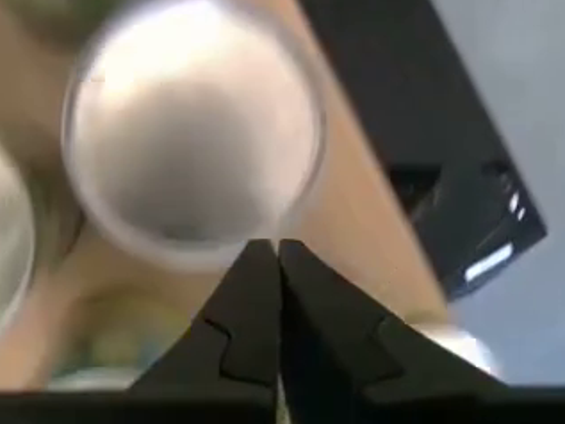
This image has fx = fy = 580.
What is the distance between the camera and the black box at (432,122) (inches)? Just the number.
31.3

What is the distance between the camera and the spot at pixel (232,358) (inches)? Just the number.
2.5

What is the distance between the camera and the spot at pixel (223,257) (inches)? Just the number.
5.9

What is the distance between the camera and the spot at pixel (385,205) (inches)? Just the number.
10.2

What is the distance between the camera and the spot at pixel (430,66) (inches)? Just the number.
31.0

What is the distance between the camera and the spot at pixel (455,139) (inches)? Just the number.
31.5

